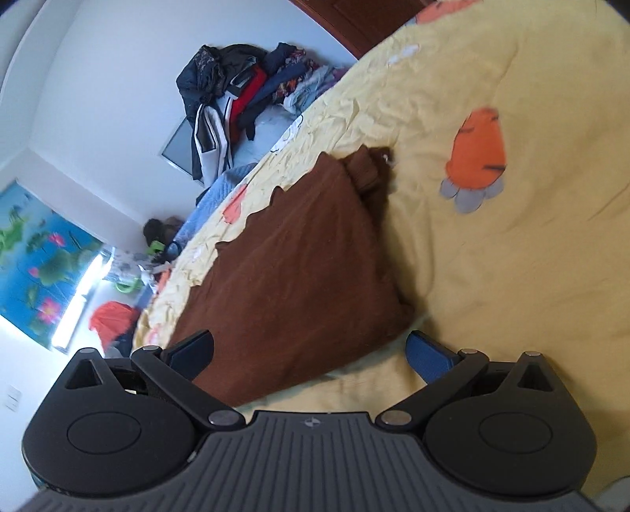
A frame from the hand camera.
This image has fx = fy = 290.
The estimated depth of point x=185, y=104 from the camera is 69.0 in.
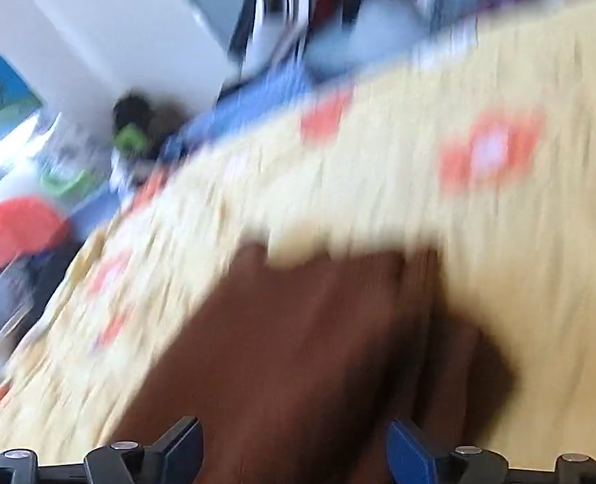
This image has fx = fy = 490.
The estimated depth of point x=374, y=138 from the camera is 20.5 in.
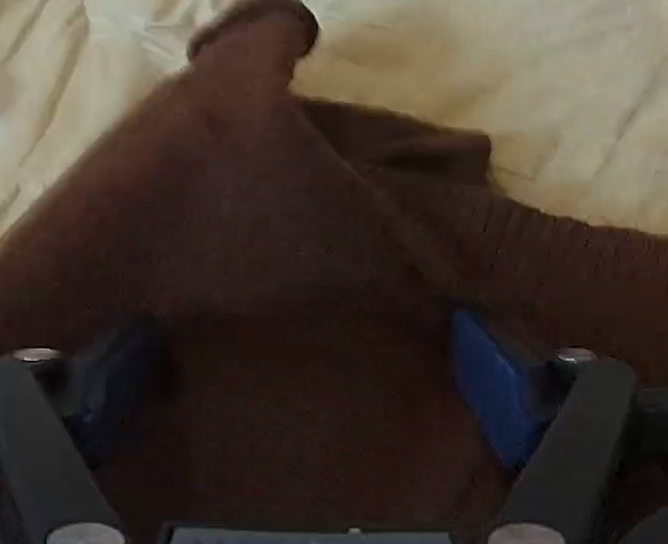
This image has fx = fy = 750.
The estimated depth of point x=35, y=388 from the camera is 3.5 in.
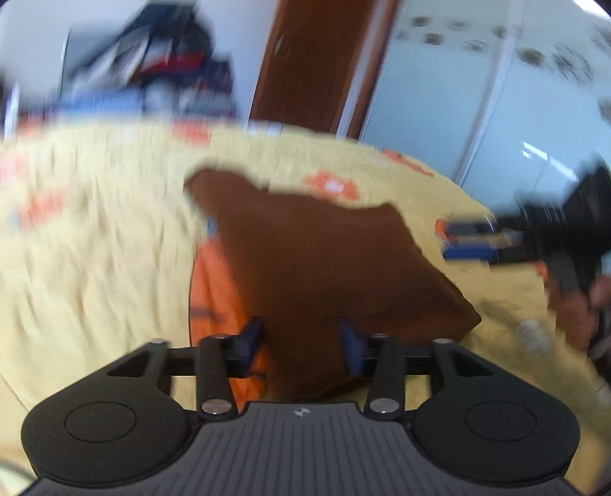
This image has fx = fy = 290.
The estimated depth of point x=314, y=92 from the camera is 93.5 in.
